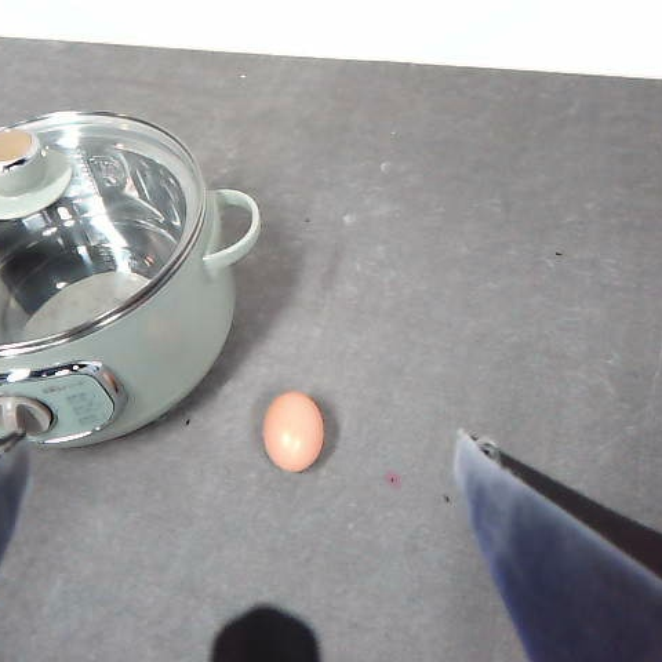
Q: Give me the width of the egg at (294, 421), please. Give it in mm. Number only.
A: 41
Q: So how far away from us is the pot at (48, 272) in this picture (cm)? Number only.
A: 52.8
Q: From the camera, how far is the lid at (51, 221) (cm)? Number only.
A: 50.7
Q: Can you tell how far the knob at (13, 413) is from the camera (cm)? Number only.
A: 38.5
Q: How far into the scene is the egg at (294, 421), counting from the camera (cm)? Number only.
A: 42.7
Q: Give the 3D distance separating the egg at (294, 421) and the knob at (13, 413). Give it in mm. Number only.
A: 182
